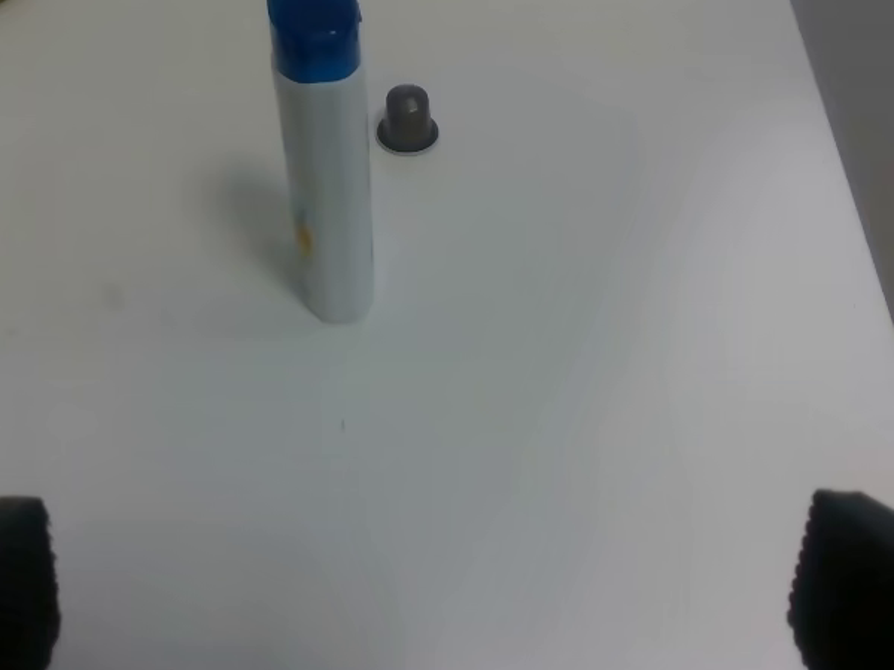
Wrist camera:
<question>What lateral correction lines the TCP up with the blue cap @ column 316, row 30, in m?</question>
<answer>The lateral shift required before the jaws line up with the blue cap @ column 316, row 30 is 0.038 m left.</answer>
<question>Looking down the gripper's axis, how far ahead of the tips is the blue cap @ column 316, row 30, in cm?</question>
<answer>The approach depth from the fingertips to the blue cap @ column 316, row 30 is about 23.2 cm.</answer>
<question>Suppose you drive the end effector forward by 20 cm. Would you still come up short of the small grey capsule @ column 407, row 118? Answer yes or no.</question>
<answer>Yes.</answer>
